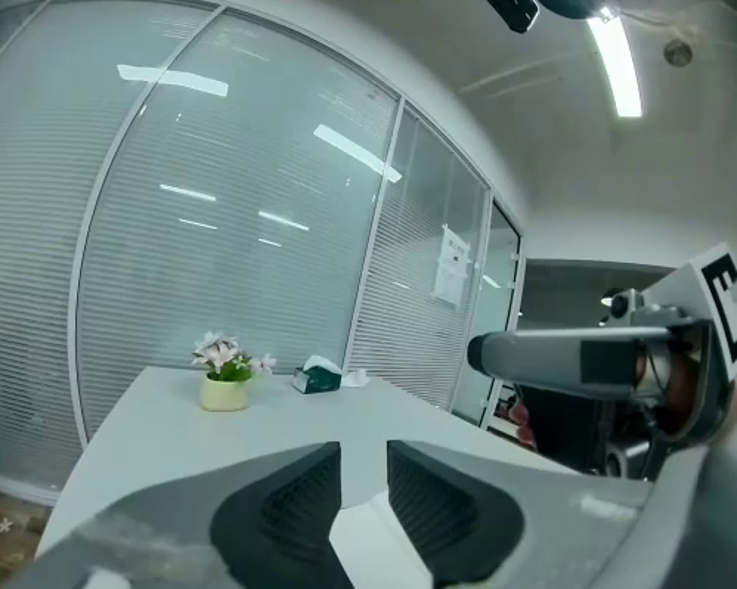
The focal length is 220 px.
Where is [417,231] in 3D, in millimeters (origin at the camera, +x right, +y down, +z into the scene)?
(273, -360, 1241)

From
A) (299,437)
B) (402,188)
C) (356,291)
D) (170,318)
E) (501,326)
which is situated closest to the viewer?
(299,437)

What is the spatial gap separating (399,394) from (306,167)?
3.293 feet

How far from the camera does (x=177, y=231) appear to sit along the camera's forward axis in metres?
0.59

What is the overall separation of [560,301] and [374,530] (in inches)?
182.16

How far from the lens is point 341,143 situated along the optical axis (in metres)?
0.94

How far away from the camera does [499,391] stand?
2057 mm

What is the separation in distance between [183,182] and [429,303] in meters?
1.30

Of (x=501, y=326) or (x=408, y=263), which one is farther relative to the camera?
(x=501, y=326)

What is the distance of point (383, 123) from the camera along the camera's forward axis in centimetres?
107.4

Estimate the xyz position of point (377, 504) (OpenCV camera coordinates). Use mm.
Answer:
(18, 316, 251)

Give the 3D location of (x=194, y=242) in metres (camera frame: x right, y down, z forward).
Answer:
(-0.573, -0.189, 0.623)

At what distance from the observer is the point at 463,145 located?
150.1 centimetres

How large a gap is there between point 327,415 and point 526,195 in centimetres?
302.5

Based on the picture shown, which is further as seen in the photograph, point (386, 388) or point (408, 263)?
point (408, 263)

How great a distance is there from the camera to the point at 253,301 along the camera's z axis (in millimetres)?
751

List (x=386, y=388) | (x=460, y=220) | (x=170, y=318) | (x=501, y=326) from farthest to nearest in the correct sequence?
(x=501, y=326), (x=460, y=220), (x=386, y=388), (x=170, y=318)

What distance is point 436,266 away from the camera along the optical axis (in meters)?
1.35

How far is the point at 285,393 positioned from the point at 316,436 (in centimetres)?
25.5

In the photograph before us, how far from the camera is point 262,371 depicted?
0.53m

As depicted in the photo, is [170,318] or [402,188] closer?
[170,318]

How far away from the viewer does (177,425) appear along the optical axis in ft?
1.03

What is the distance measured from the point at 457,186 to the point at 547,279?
333.2 cm
